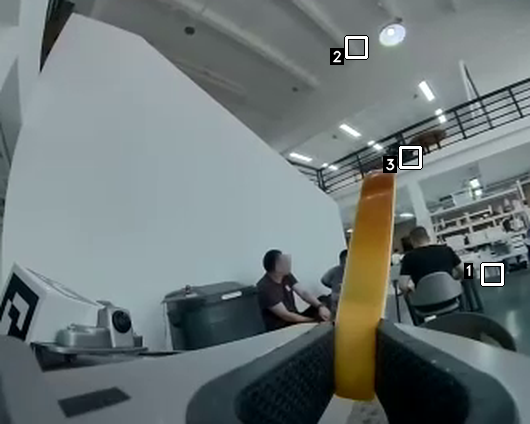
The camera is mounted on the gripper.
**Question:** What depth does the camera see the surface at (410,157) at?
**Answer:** 15 feet

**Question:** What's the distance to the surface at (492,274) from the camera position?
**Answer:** 10 feet

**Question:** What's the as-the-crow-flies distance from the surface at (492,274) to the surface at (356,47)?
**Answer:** 19 feet

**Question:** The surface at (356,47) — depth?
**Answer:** 16 feet

